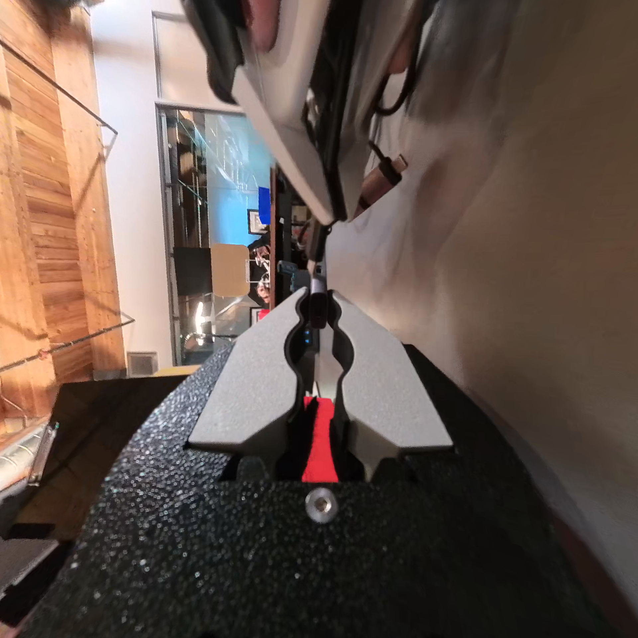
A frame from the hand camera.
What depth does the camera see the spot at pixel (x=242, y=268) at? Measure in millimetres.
roughly 1780mm
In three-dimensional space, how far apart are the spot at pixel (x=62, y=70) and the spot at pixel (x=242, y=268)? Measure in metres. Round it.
roughly 3.76m
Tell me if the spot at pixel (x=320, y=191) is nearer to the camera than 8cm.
no
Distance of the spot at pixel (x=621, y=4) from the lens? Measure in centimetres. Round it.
roughly 6cm
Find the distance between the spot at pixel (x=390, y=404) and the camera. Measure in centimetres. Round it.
roughly 7cm
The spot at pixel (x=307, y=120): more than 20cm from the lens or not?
no
